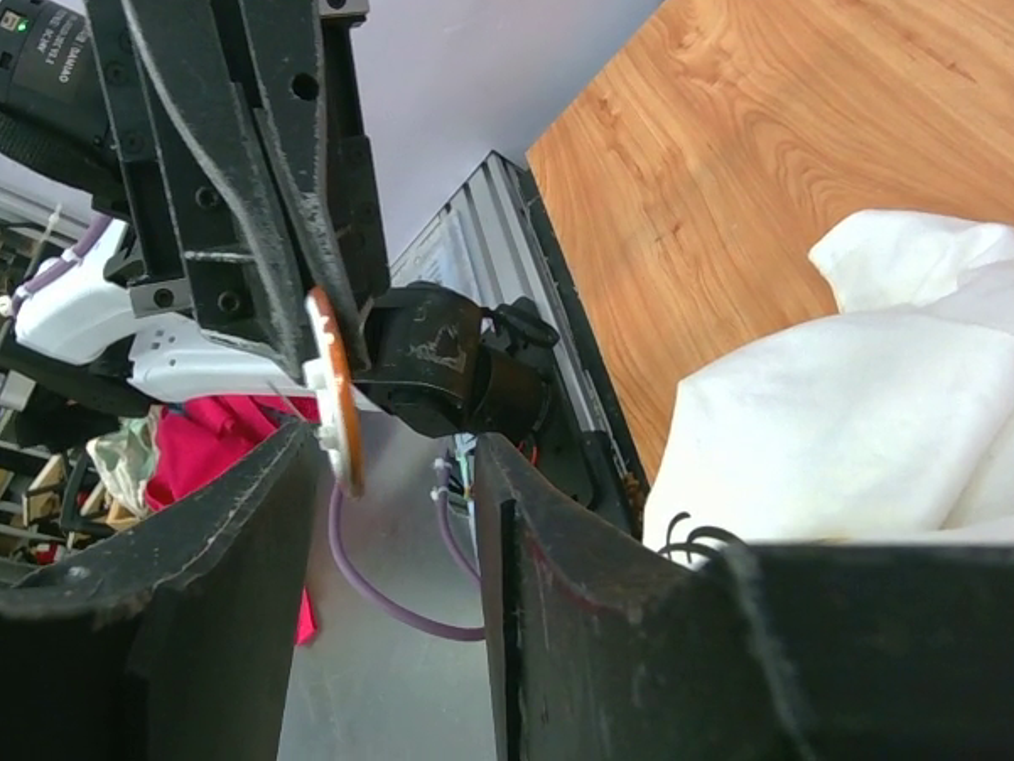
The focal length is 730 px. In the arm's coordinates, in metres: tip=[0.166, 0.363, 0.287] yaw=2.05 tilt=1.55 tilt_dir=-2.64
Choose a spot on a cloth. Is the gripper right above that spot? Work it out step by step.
Cloth: pixel (927, 414)
Spot straight below the gripper: (945, 661)
Offset right in the image ≈ 0.049 m, after correcting for the viewing angle (in raw pixels, the point is left of the landing spot)
Offset up in the image ≈ 0.061 m
Image right, in the arm's axes = (cos(yaw), sin(yaw)) = (cos(2.05), sin(2.05)) = (-0.461, 0.887)
Image up, in the arm's axes = (-sin(yaw), cos(yaw)) = (-0.887, -0.461)
Move = offset right × image right + offset up × image up = 0.049 × (-0.461, 0.887) + 0.061 × (-0.887, -0.461) = (-0.077, 0.015) m
Goal = tip + move = (0.166, 0.363) + (-0.077, 0.015) = (0.089, 0.378) m
Length of the move = √((-0.077)² + 0.015²) = 0.078 m
Lined up (within 0.02 m)? 0.078 ≥ 0.02, so no
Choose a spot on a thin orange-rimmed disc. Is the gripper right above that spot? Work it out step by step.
Thin orange-rimmed disc: pixel (326, 373)
Spot straight below the gripper: (945, 661)
Offset right in the image ≈ -0.002 m
Offset up in the image ≈ 0.011 m
Image right, in the arm's axes = (cos(yaw), sin(yaw)) = (cos(2.05), sin(2.05)) = (-0.461, 0.887)
Image up, in the arm's axes = (-sin(yaw), cos(yaw)) = (-0.887, -0.461)
Move = offset right × image right + offset up × image up = -0.002 × (-0.461, 0.887) + 0.011 × (-0.887, -0.461) = (-0.009, -0.007) m
Goal = tip + move = (0.166, 0.363) + (-0.009, -0.007) = (0.157, 0.356) m
Length of the move = √((-0.009)² + (-0.007)²) = 0.011 m
Lined up (within 0.02 m)? 0.011 < 0.02, so yes
